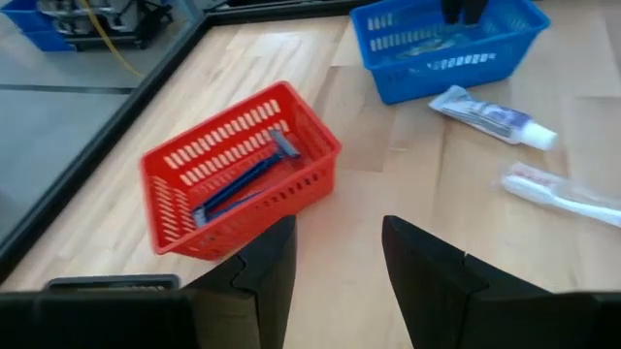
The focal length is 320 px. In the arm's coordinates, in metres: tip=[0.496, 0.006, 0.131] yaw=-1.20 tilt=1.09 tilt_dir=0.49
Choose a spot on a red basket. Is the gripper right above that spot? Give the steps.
Red basket: at (238, 174)
Where the gripper would land: (373, 334)
Gap right in the image ≈ -0.114 m
Gap up in the image ≈ 0.152 m
Image right, in the arm's axes = (cos(yaw), sin(yaw)) = (cos(-1.20), sin(-1.20)) = (0.362, -0.932)
Image up, in the arm's axes = (-sin(yaw), cos(yaw)) = (0.932, 0.362)
Move = gap right × image right + gap up × image up = -0.114 × (0.362, -0.932) + 0.152 × (0.932, 0.362) = (0.100, 0.161) m
Target = tip + move = (0.496, 0.006) + (0.100, 0.161) = (0.596, 0.167) m
Length of the move = √(0.100² + 0.161²) = 0.190 m
Lined up (within 0.02 m)? 0.190 ≥ 0.02, so no
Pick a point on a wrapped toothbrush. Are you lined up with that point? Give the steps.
Wrapped toothbrush: at (562, 194)
Where the gripper would land: (373, 334)
Gap right in the image ≈ 0.144 m
Gap up in the image ≈ 0.079 m
Image right, in the arm's axes = (cos(yaw), sin(yaw)) = (cos(-1.20), sin(-1.20)) = (0.362, -0.932)
Image up, in the arm's axes = (-sin(yaw), cos(yaw)) = (0.932, 0.362)
Move = gap right × image right + gap up × image up = 0.144 × (0.362, -0.932) + 0.079 × (0.932, 0.362) = (0.126, -0.106) m
Target = tip + move = (0.496, 0.006) + (0.126, -0.106) = (0.622, -0.100) m
Length of the move = √(0.126² + (-0.106)²) = 0.165 m
Lined up (within 0.02 m)? 0.165 ≥ 0.02, so no
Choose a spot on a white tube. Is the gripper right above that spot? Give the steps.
White tube: at (490, 114)
Where the gripper would land: (373, 334)
Gap right in the image ≈ 0.120 m
Gap up in the image ≈ 0.153 m
Image right, in the arm's axes = (cos(yaw), sin(yaw)) = (cos(-1.20), sin(-1.20)) = (0.362, -0.932)
Image up, in the arm's axes = (-sin(yaw), cos(yaw)) = (0.932, 0.362)
Move = gap right × image right + gap up × image up = 0.120 × (0.362, -0.932) + 0.153 × (0.932, 0.362) = (0.186, -0.056) m
Target = tip + move = (0.496, 0.006) + (0.186, -0.056) = (0.682, -0.050) m
Length of the move = √(0.186² + (-0.056)²) = 0.194 m
Lined up (within 0.02 m)? 0.194 ≥ 0.02, so no
